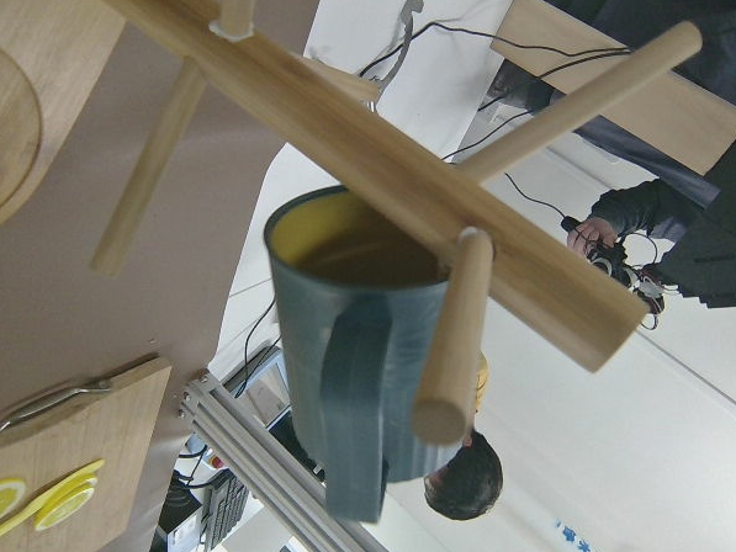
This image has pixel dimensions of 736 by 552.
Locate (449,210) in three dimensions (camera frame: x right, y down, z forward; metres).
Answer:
(0.017, -0.014, 0.120)

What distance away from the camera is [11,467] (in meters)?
0.45

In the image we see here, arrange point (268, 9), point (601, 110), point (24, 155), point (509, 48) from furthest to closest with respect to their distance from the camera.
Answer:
point (509, 48), point (268, 9), point (24, 155), point (601, 110)

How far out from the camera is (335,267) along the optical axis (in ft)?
0.56

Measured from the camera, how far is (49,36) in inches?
11.37

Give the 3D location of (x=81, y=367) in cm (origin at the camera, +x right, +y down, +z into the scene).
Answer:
(-23.2, 7.5, 46.9)

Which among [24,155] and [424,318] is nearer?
[424,318]

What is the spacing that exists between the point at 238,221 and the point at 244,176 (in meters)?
0.05

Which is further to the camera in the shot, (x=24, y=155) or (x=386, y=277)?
(x=24, y=155)

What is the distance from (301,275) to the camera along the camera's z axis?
139 mm

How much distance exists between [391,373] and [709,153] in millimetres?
846

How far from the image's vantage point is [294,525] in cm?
65.6

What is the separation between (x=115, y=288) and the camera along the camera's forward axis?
0.45m

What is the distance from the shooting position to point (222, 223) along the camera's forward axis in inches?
20.93

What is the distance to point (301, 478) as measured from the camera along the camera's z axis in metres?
0.68

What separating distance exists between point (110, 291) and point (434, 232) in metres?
0.39

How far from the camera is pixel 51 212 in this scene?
0.35 metres

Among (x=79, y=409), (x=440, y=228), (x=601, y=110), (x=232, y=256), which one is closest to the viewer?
(x=440, y=228)

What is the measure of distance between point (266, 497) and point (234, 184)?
0.38m

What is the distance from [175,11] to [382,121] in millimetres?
68

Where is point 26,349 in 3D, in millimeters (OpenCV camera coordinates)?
(-237, 51, 402)

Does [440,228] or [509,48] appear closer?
[440,228]

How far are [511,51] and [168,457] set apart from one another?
2.606ft
